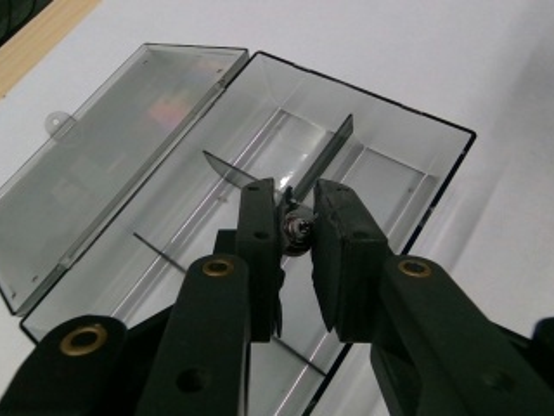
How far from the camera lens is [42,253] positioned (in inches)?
8.91

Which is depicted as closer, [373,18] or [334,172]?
[334,172]

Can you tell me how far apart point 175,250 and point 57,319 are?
0.220 ft

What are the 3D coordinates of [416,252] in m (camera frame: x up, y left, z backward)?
(-0.023, -0.071, -0.194)

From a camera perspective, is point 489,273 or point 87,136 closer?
point 489,273

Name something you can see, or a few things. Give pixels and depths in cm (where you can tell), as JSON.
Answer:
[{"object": "clear compartment box", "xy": [385, 174]}, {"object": "upright divider", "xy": [326, 160], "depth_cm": 20.7}]

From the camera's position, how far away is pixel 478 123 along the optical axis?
221mm

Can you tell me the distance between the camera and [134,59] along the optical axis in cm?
29.4

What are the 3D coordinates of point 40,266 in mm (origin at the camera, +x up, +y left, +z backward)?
(-35, 142, -221)

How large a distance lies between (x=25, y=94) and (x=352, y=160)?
0.885 ft

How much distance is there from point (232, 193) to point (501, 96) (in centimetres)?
17.1

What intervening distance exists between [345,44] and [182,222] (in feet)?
0.550

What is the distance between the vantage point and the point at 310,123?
238mm

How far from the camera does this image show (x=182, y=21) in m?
0.306

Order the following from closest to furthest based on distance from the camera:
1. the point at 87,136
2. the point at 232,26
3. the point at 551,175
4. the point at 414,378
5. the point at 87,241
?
the point at 414,378, the point at 87,241, the point at 551,175, the point at 87,136, the point at 232,26

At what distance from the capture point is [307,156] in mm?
228

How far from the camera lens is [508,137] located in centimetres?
21.3

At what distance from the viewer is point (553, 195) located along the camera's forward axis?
0.195 metres
